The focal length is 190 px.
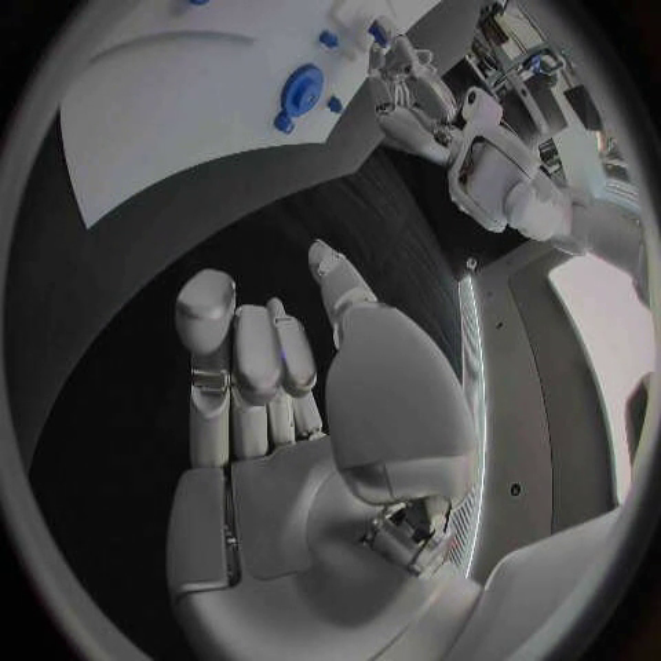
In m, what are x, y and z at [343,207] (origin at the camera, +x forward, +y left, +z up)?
(1.089, -0.118, 0.632)

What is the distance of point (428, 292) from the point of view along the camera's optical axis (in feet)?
5.343

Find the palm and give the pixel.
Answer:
(296, 482)

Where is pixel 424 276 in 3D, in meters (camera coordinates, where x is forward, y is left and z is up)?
(1.636, -0.974, 0.425)

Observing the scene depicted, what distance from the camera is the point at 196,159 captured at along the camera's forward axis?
13.2 cm

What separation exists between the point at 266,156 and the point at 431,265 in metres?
2.083

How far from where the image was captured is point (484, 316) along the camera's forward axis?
6.640 ft

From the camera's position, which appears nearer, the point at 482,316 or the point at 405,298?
the point at 405,298

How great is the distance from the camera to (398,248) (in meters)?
1.416

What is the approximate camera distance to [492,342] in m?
1.797

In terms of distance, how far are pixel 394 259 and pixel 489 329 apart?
5.811 feet

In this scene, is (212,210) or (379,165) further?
(379,165)

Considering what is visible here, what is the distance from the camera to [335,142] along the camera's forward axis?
0.346 meters

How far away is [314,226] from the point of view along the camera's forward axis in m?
0.913

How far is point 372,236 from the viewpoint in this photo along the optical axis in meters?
1.216

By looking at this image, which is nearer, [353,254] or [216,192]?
[216,192]

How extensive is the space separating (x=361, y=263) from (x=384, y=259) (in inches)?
11.14

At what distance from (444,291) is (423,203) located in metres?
1.042
